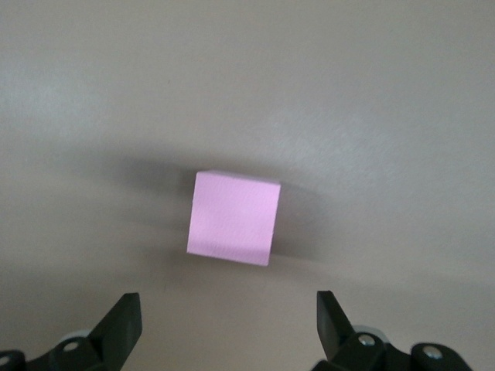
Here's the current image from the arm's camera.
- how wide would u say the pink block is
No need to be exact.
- ~6 centimeters
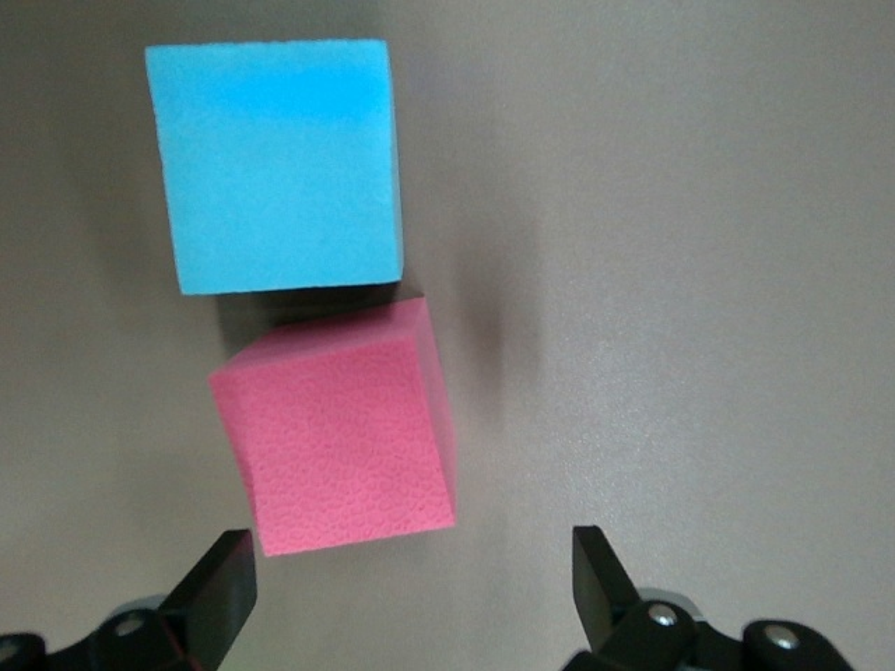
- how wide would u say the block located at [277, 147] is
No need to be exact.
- ~6 centimeters
